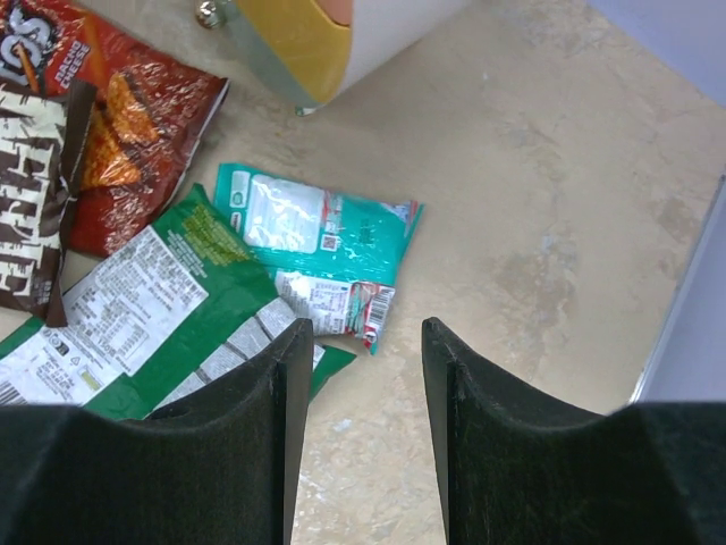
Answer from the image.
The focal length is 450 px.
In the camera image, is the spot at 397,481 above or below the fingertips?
Below.
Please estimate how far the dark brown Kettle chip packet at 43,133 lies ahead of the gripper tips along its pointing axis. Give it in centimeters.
18.5 centimeters.
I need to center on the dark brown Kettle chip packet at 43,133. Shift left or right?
Left.
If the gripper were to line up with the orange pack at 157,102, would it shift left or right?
Left.
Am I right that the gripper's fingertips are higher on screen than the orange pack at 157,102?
No.
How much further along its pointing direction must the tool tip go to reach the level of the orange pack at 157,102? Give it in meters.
0.228 meters.
